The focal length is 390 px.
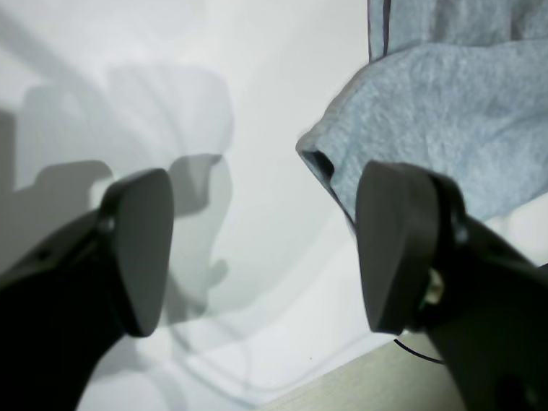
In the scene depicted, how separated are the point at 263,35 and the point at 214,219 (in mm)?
101

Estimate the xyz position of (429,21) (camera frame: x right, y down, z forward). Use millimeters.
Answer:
(94, -112, 243)

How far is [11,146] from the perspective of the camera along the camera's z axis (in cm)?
17.7

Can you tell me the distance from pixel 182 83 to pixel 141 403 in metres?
0.188

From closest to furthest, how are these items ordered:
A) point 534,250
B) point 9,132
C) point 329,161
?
1. point 9,132
2. point 329,161
3. point 534,250

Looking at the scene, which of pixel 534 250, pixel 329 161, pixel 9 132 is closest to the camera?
pixel 9 132

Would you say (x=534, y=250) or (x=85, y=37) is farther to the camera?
(x=534, y=250)

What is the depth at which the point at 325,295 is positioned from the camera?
0.884ft

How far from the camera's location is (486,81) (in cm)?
25.1

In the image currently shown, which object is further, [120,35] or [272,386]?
[272,386]

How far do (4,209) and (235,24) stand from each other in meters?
0.141

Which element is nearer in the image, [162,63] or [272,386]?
[162,63]

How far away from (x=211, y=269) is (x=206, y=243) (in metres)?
0.017

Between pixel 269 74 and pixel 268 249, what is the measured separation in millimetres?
101

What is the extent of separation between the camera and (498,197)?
29.9cm

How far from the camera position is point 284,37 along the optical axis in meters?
0.210

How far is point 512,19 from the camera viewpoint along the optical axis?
0.263 m

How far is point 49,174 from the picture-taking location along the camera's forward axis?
18.5 centimetres

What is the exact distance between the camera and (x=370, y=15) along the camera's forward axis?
22.6 centimetres

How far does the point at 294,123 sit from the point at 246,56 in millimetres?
44

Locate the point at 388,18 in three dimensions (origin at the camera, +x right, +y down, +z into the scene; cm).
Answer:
(6.6, -10.8, 23.1)

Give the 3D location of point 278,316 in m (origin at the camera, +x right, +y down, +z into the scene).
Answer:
(0.003, 0.074, 0.258)

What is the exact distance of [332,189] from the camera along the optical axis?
24.7cm
